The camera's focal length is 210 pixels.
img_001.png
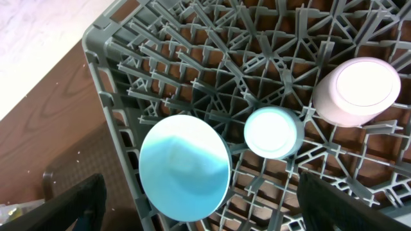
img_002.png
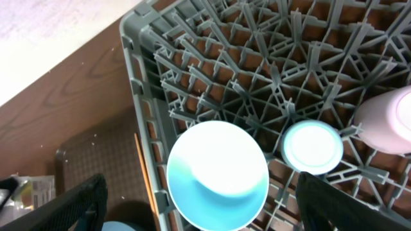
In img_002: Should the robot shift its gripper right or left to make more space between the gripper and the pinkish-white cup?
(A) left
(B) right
(A)
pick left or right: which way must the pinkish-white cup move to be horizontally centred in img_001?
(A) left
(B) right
(A)
